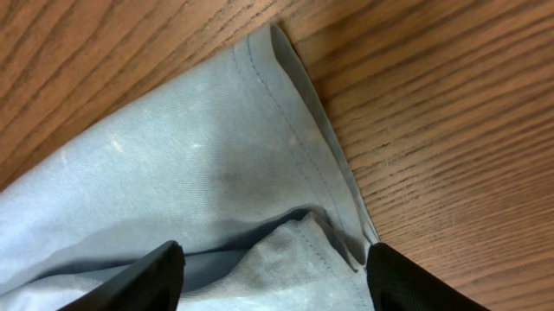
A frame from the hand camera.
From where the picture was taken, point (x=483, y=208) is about 14 centimeters away.
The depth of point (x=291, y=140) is 12 centimeters.
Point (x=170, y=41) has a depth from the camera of 12 centimeters.
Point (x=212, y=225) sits 15 centimeters from the camera.
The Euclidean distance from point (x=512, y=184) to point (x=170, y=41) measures 17 centimeters.
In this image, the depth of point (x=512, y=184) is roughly 13 centimeters.
